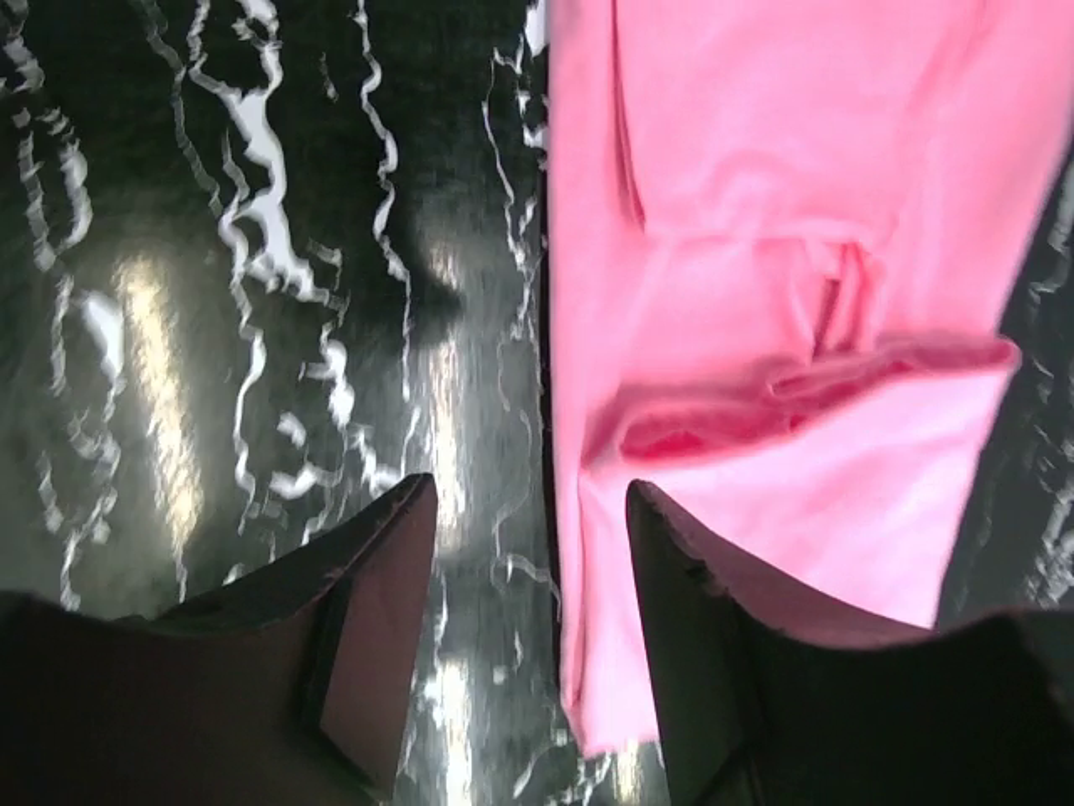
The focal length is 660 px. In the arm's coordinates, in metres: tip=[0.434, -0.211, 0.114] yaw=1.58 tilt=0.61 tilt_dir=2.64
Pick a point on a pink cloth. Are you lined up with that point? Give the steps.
Pink cloth: at (796, 188)
Spot straight below the gripper: (443, 372)
Offset right in the image ≈ 0.139 m
Offset up in the image ≈ 0.066 m
Image right, in the arm's axes = (cos(yaw), sin(yaw)) = (cos(1.58), sin(1.58)) = (-0.009, 1.000)
Image up, in the arm's axes = (-sin(yaw), cos(yaw)) = (-1.000, -0.009)
Move = offset right × image right + offset up × image up = 0.139 × (-0.009, 1.000) + 0.066 × (-1.000, -0.009) = (-0.067, 0.138) m
New position = tip + move = (0.434, -0.211) + (-0.067, 0.138) = (0.367, -0.073) m
Distance to move = √((-0.067)² + 0.138²) = 0.153 m
Lined up (within 0.02 m)? 0.153 ≥ 0.02, so no
